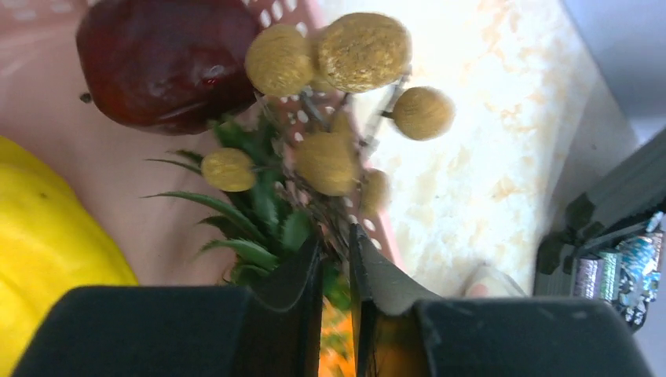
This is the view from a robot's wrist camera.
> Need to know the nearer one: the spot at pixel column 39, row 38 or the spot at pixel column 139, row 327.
the spot at pixel column 139, row 327
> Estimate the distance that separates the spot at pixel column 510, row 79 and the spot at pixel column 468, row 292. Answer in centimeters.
25.2 cm
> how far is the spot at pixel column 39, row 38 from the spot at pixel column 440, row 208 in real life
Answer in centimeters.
33.4 cm
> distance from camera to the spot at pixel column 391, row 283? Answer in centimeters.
8.5 cm
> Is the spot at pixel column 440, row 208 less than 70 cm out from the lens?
yes
